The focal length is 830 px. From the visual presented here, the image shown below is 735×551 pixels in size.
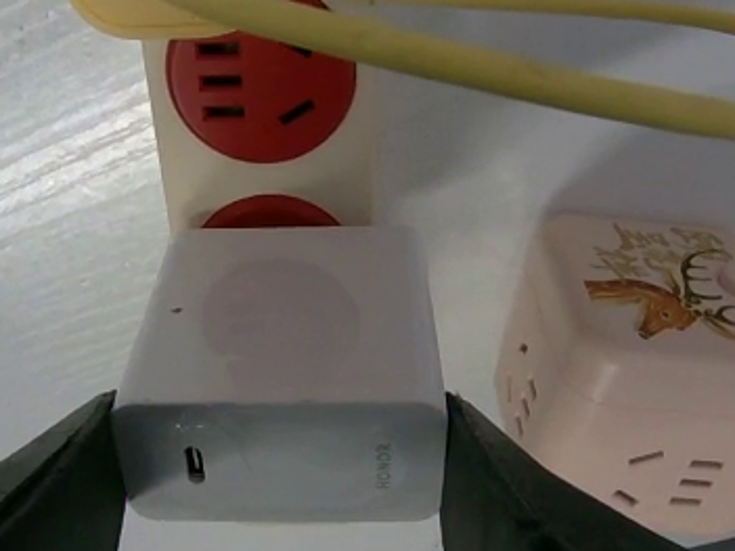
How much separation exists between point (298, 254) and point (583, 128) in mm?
82

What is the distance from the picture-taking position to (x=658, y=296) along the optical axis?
18.5cm

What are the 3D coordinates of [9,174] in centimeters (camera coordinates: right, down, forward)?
(-9.1, -2.5, 20.3)

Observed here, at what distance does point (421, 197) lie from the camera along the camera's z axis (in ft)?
0.694

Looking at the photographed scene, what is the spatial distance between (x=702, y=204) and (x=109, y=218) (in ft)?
0.501

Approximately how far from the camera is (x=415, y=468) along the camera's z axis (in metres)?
0.132

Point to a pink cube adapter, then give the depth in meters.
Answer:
(662,373), 0.172 meters

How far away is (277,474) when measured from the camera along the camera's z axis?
13.2 cm

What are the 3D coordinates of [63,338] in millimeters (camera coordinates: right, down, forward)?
(-89, 18, 233)

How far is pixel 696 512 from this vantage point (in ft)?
0.645

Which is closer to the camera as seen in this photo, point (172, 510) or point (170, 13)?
point (170, 13)

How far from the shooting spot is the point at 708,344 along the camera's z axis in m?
0.173

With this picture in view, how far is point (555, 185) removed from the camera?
211 mm

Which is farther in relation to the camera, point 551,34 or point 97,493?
point 551,34

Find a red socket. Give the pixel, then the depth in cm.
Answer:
(266, 99), 16.4 cm

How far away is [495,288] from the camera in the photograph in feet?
0.748

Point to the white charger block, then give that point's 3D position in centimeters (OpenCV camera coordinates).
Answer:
[279, 373], at (-1.4, 1.6, 13.3)

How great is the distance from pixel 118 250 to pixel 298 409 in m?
0.110

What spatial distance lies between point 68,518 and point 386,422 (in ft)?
0.160

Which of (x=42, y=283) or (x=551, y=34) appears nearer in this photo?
(x=551, y=34)
